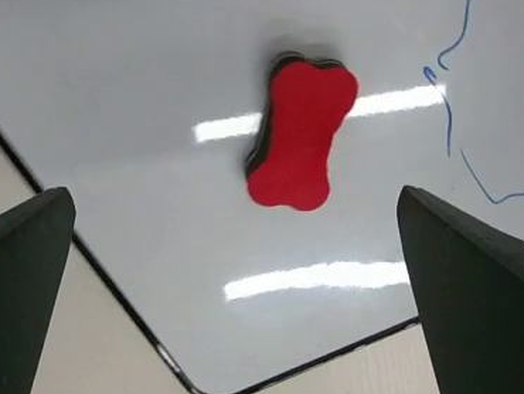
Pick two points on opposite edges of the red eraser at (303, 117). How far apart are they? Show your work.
Physical span ≈ 7.2 cm
Edge pixels: (280, 204), (319, 60)
Apparent span = sqrt((319 - 280)^2 + (204 - 60)^2) = 149 px
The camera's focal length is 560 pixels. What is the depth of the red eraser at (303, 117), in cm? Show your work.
Depth = focal length * physical span / apparent span = 560 * 7.2 / 149 = 27.1 cm
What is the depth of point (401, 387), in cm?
35.2
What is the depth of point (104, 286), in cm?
30.9
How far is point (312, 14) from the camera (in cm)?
25.6
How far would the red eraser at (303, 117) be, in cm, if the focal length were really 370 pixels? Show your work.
Depth = focal length * physical span / apparent span = 370 * 7.2 / 149 = 17.9 cm
